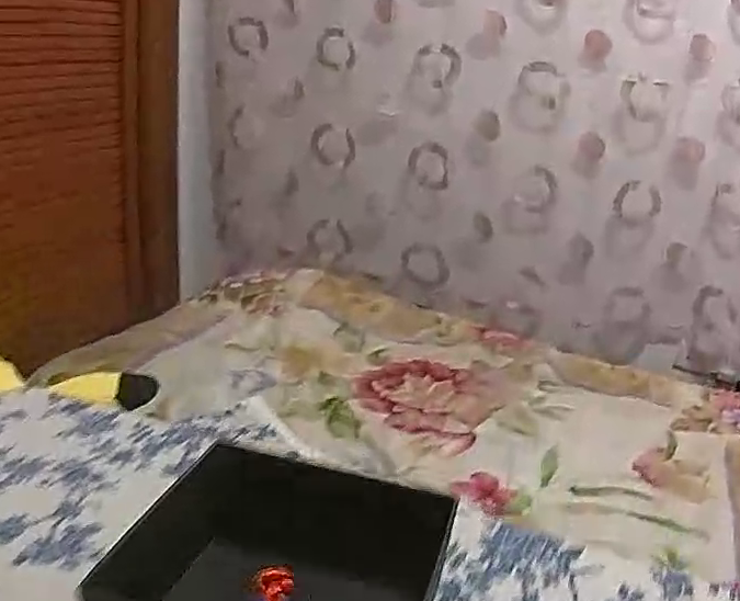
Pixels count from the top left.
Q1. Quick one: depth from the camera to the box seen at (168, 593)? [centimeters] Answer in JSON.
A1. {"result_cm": 29.1}

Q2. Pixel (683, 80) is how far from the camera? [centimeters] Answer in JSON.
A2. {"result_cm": 177.7}

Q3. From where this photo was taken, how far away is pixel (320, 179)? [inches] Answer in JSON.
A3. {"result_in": 88.0}

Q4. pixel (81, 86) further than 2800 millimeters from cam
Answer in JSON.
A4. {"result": false}

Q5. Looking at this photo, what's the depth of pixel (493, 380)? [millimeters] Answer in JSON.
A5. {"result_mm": 1258}

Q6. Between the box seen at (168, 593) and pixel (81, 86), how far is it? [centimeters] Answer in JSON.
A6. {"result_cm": 110.5}

